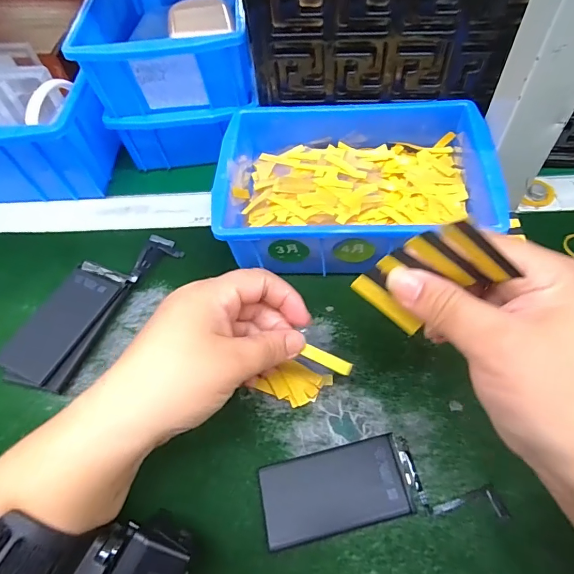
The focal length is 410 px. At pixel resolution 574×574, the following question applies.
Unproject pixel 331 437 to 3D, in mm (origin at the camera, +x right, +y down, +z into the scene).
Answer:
(29, 94, 257)

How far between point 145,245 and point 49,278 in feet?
0.266

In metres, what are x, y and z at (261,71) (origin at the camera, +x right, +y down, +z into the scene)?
(-0.020, -0.169, 0.312)

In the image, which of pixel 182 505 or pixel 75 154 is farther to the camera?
pixel 75 154

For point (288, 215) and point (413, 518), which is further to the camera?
point (288, 215)

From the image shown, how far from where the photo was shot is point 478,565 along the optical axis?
21.6cm

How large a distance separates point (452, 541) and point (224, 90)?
35.0cm

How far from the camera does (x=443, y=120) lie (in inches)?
12.73

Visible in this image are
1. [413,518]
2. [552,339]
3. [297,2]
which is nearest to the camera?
[552,339]

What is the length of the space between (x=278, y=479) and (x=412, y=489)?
7.8 cm

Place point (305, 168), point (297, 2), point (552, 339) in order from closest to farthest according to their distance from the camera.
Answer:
point (552, 339) → point (297, 2) → point (305, 168)

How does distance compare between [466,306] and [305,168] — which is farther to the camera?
[305,168]

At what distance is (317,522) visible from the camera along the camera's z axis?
233 millimetres

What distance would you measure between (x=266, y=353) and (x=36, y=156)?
26.7cm

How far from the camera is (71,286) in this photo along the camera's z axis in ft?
1.023

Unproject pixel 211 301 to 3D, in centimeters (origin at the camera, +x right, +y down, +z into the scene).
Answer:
(-3.8, 0.7, 21.2)

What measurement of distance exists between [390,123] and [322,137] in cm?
6.0

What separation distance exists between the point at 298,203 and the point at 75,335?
0.601 ft

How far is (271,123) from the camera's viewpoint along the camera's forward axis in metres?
0.351

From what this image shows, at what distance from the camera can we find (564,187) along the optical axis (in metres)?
0.341

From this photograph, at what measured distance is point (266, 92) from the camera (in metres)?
0.326

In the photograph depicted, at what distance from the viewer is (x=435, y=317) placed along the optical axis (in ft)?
0.557

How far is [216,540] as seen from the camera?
0.771 feet
